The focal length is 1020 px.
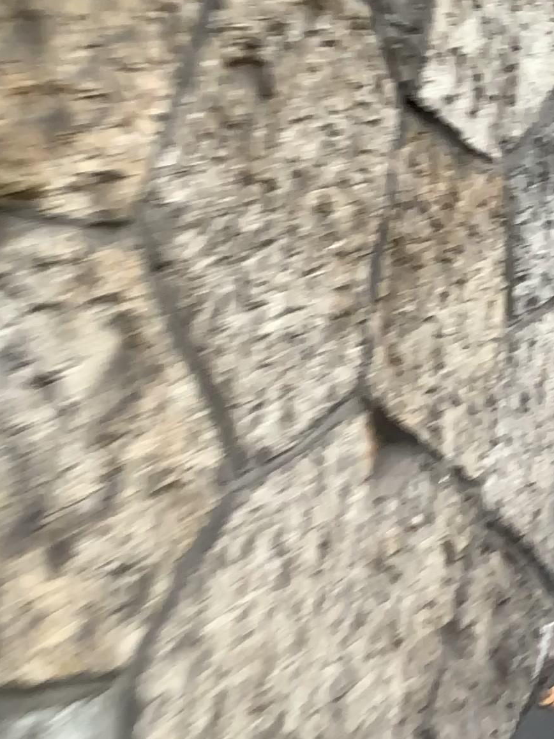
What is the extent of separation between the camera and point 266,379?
930 mm

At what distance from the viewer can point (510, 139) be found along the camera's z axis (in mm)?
1228

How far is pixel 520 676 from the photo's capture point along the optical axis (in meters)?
1.63

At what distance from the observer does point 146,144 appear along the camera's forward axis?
74 cm

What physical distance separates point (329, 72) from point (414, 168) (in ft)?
0.63

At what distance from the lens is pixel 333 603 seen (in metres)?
1.11

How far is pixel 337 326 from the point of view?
1.00 meters

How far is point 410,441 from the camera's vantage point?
1.18 meters

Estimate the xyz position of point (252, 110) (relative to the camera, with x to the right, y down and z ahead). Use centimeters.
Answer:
(-2, -21, 83)

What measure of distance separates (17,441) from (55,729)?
239mm

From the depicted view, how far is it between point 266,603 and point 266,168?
0.42 metres

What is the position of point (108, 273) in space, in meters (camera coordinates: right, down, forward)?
(-0.12, -0.07, 0.74)

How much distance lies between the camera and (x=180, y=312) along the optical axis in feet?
2.68

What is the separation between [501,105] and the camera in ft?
3.90

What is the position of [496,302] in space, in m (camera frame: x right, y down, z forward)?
(0.28, -0.09, 1.29)
